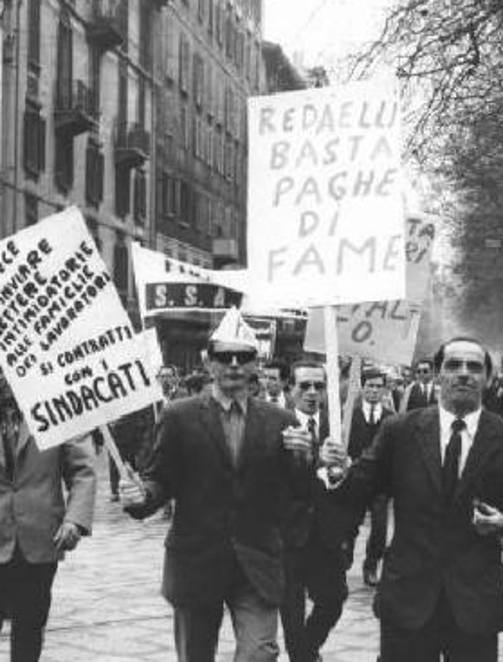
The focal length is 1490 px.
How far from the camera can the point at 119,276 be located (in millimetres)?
43523

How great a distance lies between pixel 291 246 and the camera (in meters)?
5.97

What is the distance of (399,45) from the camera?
11711 millimetres

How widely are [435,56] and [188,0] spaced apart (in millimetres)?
44352

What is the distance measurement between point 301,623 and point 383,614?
95.4 inches

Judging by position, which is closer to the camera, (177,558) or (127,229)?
(177,558)

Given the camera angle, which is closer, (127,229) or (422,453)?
(422,453)

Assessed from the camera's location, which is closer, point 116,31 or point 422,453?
point 422,453

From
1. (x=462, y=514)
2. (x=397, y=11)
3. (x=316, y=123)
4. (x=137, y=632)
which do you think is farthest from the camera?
(x=397, y=11)

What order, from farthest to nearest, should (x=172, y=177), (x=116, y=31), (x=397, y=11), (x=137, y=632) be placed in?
(x=172, y=177), (x=116, y=31), (x=397, y=11), (x=137, y=632)

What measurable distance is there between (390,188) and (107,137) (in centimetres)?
3851

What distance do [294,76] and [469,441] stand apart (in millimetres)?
73425

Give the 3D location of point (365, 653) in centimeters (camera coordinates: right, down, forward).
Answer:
(66, 187, 869)

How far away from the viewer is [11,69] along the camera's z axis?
1362 inches

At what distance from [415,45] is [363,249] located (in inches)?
243

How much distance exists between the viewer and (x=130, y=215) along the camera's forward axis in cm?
4592

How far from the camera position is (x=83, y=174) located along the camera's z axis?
4134cm

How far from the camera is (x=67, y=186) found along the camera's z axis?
130 ft

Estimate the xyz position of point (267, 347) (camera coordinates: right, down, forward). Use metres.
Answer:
(0.32, 0.32, 29.71)

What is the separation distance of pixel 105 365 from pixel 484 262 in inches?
1923

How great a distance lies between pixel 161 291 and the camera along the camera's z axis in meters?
21.1

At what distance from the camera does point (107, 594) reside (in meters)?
11.1

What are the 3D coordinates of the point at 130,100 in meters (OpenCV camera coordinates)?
(-3.77, -7.21, 46.38)
